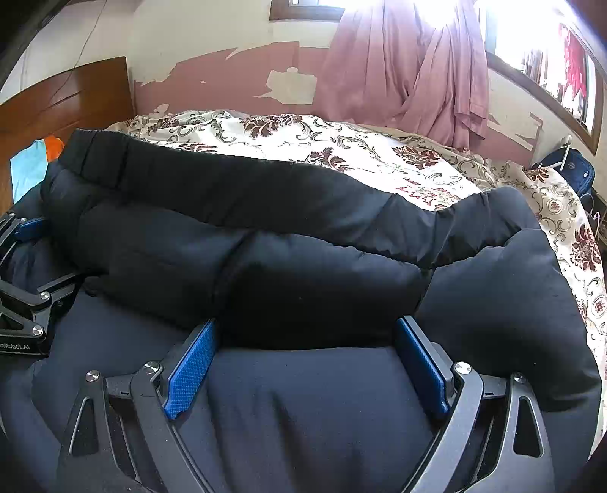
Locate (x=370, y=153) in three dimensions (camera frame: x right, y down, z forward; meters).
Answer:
(0.165, -0.259, 0.537)

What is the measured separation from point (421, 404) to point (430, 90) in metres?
0.923

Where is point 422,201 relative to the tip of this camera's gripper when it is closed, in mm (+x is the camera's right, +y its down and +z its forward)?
(126, -95, 98)

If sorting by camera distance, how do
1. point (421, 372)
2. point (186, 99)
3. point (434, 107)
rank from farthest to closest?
point (186, 99) > point (434, 107) > point (421, 372)

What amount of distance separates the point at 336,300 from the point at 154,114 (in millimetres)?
1191

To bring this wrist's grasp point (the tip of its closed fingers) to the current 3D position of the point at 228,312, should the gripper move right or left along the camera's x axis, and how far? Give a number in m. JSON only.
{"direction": "left", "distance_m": 0.035}

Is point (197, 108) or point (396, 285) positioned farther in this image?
point (197, 108)

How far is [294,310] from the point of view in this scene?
9.8 cm

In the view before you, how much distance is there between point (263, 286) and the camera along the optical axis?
3.76 inches

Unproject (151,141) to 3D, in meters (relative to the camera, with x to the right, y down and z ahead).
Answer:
(-0.552, -0.412, 0.632)

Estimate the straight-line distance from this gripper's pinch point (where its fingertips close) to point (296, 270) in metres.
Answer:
0.045

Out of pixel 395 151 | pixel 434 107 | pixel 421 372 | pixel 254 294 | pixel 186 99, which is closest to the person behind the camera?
pixel 421 372

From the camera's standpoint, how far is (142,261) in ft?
0.291

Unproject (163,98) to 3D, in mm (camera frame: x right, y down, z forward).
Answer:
(-761, -850, 865)

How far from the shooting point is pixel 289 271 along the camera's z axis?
0.096m

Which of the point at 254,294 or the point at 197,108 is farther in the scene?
the point at 197,108

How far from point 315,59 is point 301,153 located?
55.4cm

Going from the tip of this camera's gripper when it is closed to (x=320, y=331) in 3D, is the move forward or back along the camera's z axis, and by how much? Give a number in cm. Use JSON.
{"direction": "back", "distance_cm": 2.8}

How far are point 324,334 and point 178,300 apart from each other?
0.068m

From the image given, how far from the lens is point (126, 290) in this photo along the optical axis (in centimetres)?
8.8

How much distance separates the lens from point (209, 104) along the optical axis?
0.876 m

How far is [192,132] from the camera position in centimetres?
61.1

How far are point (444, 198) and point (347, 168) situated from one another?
272 mm

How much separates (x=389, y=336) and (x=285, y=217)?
0.076m

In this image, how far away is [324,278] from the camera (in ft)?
0.319

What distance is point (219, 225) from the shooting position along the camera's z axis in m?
0.105
